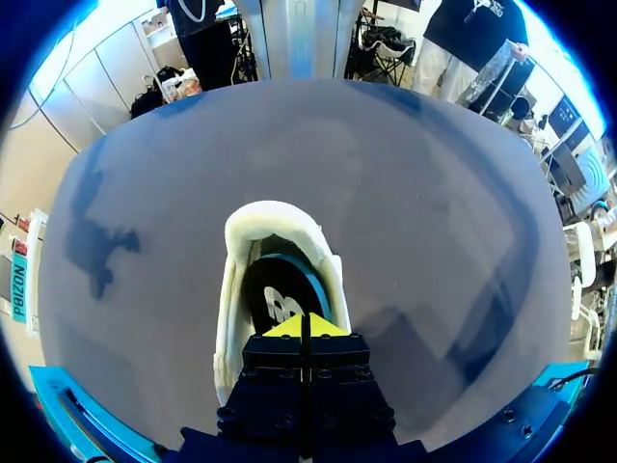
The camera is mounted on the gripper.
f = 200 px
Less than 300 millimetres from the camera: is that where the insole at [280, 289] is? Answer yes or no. Yes.
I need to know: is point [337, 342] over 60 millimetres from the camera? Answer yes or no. Yes.
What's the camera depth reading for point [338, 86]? 304 millimetres.
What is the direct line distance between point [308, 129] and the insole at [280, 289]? 233 millimetres.
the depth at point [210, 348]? 168 millimetres.
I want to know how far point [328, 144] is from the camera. 249 millimetres.
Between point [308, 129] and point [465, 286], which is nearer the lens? Point [465, 286].
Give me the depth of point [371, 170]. 235 millimetres.
